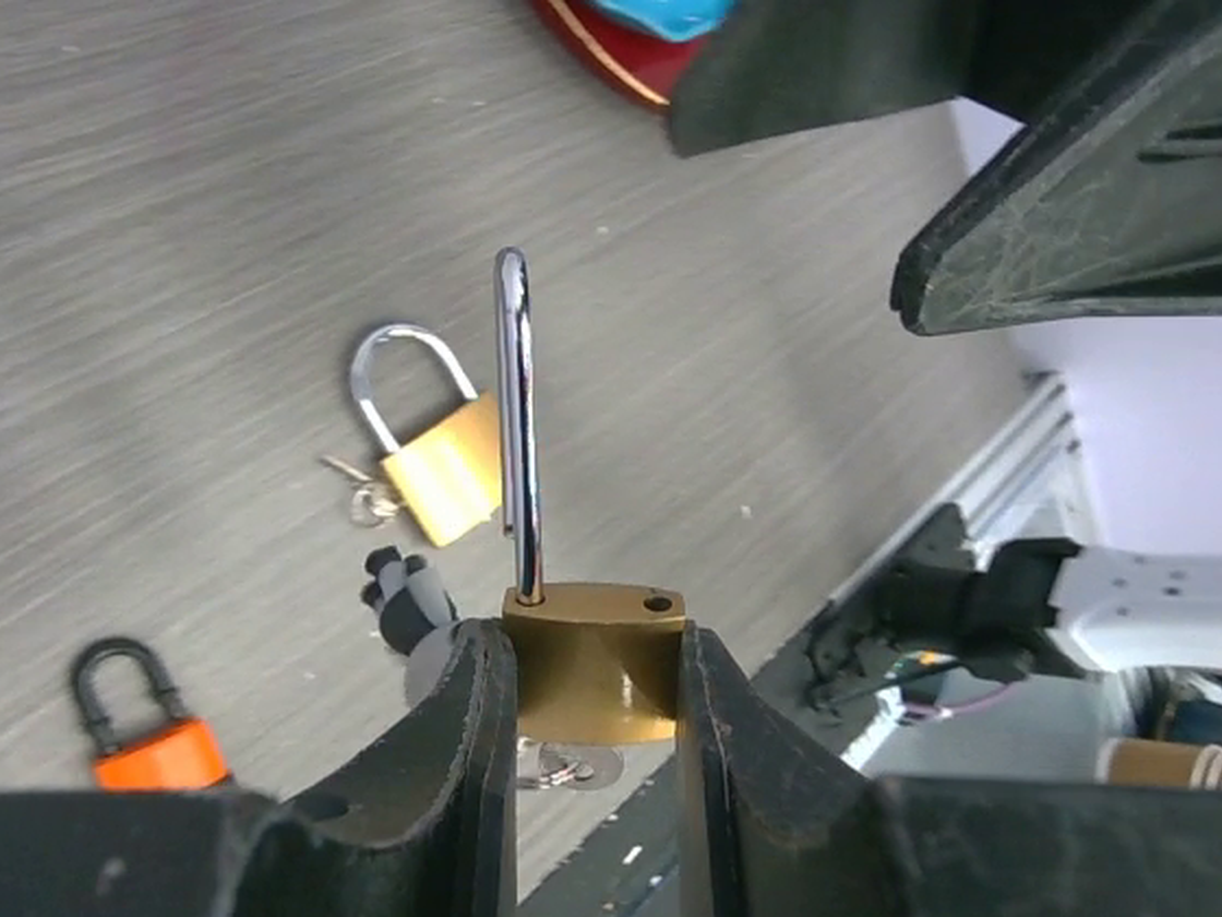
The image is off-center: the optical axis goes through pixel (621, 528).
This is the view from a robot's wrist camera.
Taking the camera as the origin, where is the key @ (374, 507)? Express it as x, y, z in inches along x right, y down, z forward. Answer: (-4.6, -0.4, 15.8)
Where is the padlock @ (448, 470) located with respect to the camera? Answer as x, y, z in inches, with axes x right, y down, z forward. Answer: (-3.2, -1.1, 16.0)
